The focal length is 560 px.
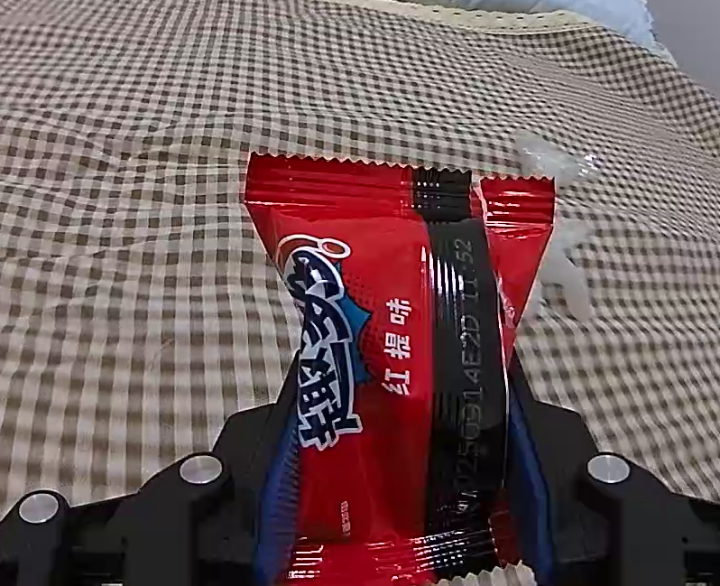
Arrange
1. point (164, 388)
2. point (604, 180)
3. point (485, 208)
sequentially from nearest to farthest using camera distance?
point (485, 208) < point (164, 388) < point (604, 180)

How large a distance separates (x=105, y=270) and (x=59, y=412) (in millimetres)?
83

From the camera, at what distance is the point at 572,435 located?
8.8 centimetres

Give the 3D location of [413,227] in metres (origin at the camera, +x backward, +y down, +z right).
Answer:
(-0.112, -0.013, 0.011)

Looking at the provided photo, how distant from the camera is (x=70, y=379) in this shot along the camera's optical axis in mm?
207

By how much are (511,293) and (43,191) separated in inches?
10.81

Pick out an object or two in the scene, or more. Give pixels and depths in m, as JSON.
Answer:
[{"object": "red snack wrapper", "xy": [398, 342], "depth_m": 0.099}]

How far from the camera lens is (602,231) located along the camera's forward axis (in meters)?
0.373

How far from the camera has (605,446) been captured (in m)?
0.257

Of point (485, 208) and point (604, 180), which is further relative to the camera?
point (604, 180)

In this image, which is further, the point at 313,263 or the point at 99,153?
the point at 99,153

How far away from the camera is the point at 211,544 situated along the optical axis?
0.071 m

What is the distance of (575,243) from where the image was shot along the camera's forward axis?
1.152ft

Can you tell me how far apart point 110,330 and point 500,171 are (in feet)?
1.020

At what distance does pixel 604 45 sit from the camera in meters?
0.658

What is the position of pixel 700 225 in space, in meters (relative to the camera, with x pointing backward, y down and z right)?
(-0.430, -0.054, 0.305)

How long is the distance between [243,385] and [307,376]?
142mm

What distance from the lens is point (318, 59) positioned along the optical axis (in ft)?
1.605
